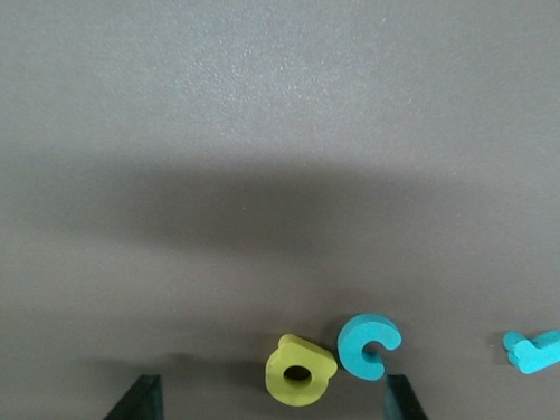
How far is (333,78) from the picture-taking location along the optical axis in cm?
15.3

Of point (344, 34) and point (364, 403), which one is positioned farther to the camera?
point (364, 403)

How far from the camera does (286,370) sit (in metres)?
0.17

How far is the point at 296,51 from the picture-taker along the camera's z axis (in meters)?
0.15

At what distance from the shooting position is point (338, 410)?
0.18 metres

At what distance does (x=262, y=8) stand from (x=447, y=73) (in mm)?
69

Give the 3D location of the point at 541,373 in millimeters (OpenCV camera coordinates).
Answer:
(111, 70, 175)

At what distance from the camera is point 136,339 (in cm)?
16.8

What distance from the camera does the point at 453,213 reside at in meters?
0.16

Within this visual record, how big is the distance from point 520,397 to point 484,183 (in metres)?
0.10

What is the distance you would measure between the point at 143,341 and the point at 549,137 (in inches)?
6.83

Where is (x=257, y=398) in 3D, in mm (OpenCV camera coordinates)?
(-9, 77, 174)

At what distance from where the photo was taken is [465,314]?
17.0cm

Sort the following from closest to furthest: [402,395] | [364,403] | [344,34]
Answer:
1. [402,395]
2. [344,34]
3. [364,403]

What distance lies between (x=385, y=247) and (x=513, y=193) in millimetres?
54

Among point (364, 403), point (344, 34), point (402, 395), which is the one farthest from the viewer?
point (364, 403)

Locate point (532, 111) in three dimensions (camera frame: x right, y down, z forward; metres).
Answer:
(0.094, -0.037, 0.157)

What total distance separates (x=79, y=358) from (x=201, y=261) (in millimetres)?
62

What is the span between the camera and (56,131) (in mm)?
155

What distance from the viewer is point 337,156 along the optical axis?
6.22 inches

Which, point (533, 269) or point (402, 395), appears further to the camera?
point (533, 269)

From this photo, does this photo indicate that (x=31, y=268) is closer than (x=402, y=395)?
No

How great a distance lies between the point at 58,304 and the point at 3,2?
0.10m
